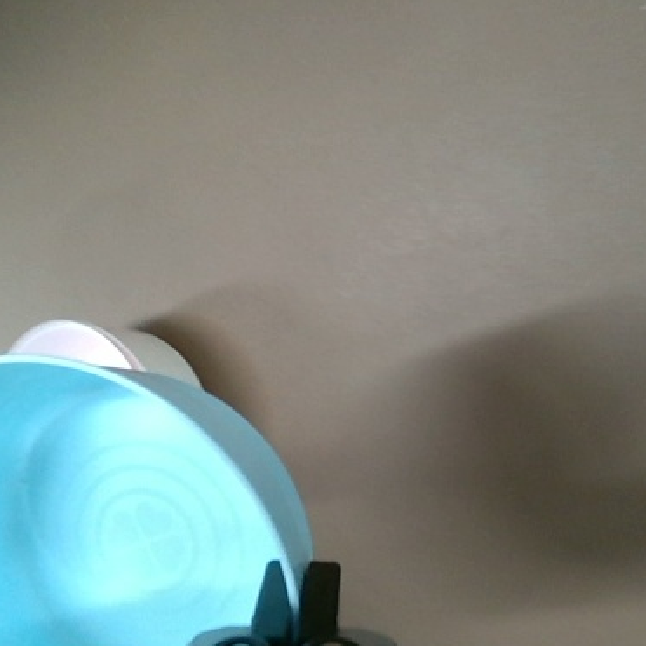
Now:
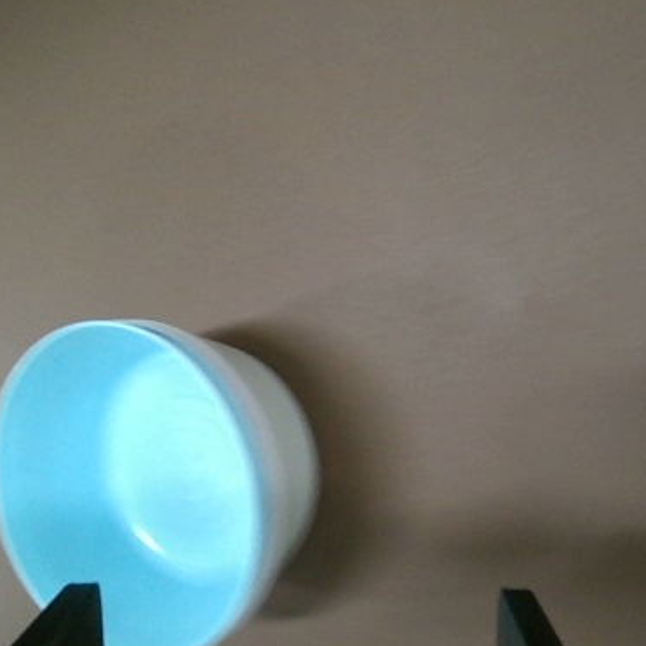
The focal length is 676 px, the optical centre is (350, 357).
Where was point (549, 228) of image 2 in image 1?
[345, 248]
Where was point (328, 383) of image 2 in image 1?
[216, 361]
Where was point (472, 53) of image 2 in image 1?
[289, 121]
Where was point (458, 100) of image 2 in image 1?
[283, 155]
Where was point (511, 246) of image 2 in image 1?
[322, 261]
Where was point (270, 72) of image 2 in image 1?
[160, 132]
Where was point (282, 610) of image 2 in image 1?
hidden
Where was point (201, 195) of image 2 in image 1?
[121, 224]
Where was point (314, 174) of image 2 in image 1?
[195, 209]
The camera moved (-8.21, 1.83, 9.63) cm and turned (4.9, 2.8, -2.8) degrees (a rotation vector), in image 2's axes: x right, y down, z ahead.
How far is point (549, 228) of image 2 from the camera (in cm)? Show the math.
In image 1: (345, 248)
Lens distortion: small
With the camera's turn undone = (345, 248) rotated by (-4.9, -2.8, 2.8) degrees = (316, 306)
Shift in x = 316 − 549 = -233 px
Pixels from centre = 316 − 350 = -34 px
Depth = (focal length × move right − pixels from centre × move ahead) / shift = (676 × (-8.21) − (-34) × 9.63) / (-233) = (-5549.96 − (-327.42)) / (-233) = -5222.54 / (-233) = 22.4 cm
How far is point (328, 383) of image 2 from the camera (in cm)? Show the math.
In image 1: (216, 361)
Lens distortion: small
With the camera's turn undone = (216, 361) rotated by (-4.9, -2.8, 2.8) degrees = (179, 412)
Shift in x = 179 − 328 = -149 px
Pixels from centre = 179 − 350 = -171 px
Depth = (focal length × move right − pixels from centre × move ahead) / shift = (676 × (-8.21) − (-171) × 9.63) / (-149) = (-5549.96 − (-1646.73)) / (-149) = -3903.23 / (-149) = 26.2 cm
